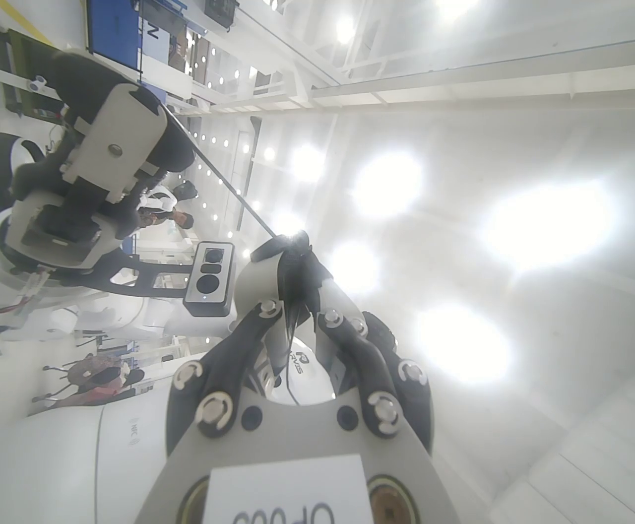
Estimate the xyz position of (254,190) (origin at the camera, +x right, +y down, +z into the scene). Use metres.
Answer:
(-1.268, -1.751, 5.511)

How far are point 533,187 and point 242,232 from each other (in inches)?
210.10

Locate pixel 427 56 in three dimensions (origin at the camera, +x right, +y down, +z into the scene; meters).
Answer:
(1.273, -2.126, 2.310)

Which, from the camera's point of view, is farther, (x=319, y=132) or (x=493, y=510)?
(x=319, y=132)

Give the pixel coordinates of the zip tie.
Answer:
(222,179)

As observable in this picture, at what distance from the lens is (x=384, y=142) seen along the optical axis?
2.801m

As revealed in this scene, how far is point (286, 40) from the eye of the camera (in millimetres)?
2532

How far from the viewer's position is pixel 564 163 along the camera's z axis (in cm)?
165.9

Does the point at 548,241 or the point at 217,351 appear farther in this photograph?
the point at 548,241

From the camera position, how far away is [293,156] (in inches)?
165.88

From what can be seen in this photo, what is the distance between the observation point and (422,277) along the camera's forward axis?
252.5 centimetres

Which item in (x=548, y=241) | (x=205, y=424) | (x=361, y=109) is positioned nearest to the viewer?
(x=205, y=424)

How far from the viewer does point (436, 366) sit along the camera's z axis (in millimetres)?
2299

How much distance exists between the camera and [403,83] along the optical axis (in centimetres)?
203.3

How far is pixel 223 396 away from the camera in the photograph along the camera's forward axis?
65mm

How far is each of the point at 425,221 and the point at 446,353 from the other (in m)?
1.350

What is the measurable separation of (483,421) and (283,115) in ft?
17.414

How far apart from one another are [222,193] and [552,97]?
6120 millimetres
